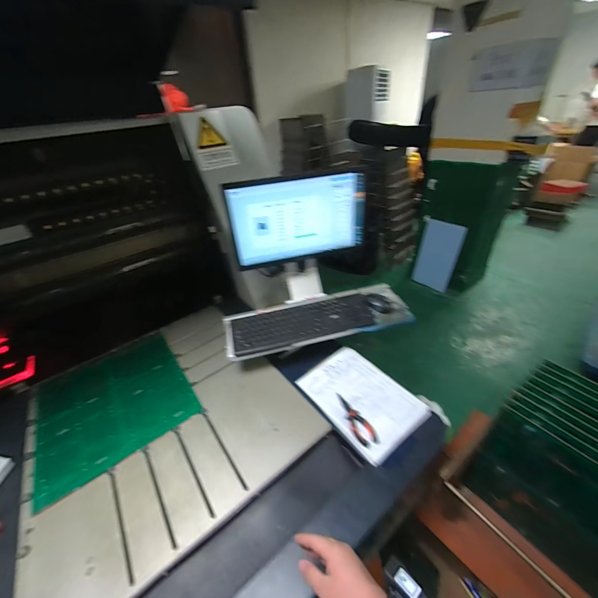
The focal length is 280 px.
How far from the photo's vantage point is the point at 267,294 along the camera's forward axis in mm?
1182

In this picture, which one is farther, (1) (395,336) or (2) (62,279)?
(1) (395,336)

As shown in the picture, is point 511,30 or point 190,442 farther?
point 511,30

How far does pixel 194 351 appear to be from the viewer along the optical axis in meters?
0.963

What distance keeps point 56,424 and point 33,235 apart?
0.708 metres

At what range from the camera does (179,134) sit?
956 millimetres

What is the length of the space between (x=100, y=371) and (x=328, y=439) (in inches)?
30.77

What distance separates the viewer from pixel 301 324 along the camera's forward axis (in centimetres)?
87.8

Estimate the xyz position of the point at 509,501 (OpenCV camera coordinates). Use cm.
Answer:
(56.3, 54.2, 74.4)

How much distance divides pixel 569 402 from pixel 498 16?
2.224m

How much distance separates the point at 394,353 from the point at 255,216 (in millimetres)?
1651

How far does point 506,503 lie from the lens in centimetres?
75.3

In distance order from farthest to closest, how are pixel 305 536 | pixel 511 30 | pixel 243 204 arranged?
1. pixel 511 30
2. pixel 243 204
3. pixel 305 536

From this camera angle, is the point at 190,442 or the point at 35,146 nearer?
the point at 190,442

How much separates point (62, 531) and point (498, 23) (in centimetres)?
291.4

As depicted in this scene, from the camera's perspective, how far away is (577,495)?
609mm

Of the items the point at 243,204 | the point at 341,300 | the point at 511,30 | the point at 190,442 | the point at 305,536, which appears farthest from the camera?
the point at 511,30

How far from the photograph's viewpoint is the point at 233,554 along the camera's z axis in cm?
55.1

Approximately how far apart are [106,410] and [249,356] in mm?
453

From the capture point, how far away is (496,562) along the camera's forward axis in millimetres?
720

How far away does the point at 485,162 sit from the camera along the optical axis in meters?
2.077

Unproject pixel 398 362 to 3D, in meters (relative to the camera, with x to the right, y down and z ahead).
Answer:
(0.732, 0.469, 2.045)

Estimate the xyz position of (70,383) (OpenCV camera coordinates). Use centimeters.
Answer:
(-74.3, 27.6, 90.4)
